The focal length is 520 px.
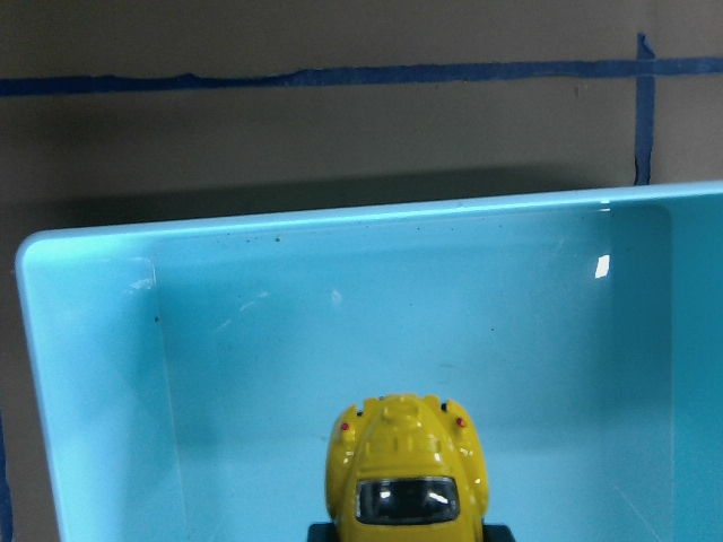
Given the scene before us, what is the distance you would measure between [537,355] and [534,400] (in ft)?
0.09

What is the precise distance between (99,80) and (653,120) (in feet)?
1.03

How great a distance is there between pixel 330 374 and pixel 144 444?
4.34 inches

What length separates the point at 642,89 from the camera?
29.1 cm

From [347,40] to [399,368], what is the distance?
0.19 meters

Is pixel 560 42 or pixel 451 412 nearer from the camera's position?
pixel 451 412

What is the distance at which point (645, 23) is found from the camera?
286 mm

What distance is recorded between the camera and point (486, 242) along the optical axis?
0.989 ft

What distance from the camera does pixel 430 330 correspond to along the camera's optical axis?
0.31 metres

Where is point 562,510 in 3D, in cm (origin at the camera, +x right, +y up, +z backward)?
(12.1, -14.7, -31.8)

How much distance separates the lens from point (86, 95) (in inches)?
11.90

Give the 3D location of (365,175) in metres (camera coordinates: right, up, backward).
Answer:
(0.001, 0.054, -0.301)

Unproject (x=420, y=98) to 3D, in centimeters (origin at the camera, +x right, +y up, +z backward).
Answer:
(3.3, 9.6, -29.5)

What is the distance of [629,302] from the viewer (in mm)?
302

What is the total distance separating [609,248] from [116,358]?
0.906 feet

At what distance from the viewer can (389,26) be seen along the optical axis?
291 mm

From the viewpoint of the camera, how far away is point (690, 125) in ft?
0.96

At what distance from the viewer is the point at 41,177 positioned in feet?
1.01

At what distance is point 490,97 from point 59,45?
0.25m

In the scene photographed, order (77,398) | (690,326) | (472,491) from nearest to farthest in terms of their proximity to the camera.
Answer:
(472,491) < (77,398) < (690,326)

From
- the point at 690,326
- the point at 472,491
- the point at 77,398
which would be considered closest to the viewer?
the point at 472,491

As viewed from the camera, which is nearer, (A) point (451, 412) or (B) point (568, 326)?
(A) point (451, 412)
